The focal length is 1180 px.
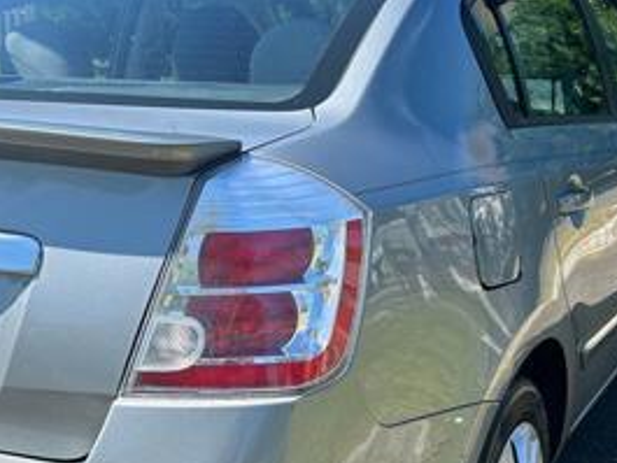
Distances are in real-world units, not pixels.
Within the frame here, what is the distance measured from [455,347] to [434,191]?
0.30 meters

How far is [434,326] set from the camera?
7.21 feet

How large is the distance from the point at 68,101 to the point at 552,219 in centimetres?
116

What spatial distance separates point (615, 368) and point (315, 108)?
1.97 meters

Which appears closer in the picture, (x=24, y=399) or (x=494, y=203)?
(x=24, y=399)

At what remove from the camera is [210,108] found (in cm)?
231

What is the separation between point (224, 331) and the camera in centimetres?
187

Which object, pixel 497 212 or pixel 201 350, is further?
pixel 497 212

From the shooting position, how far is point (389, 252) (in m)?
2.08

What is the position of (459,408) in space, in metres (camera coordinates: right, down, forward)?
(0.29, 0.34, 2.28)

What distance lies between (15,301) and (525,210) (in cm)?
123

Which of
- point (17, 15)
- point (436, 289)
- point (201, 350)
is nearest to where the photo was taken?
point (201, 350)

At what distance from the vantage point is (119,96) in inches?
98.2

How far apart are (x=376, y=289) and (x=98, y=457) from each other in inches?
21.5

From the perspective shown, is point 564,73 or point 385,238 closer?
point 385,238

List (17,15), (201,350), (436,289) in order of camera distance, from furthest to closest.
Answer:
(17,15), (436,289), (201,350)

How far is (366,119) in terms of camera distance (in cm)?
225

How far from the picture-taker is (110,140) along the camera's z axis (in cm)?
190

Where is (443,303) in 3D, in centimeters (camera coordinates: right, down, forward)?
(25, 14, 223)

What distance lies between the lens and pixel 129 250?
1.90m

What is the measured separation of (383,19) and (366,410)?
0.93 metres

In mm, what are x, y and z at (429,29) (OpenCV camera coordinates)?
(256, -430, 2600)

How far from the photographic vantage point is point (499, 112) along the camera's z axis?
2.71 metres
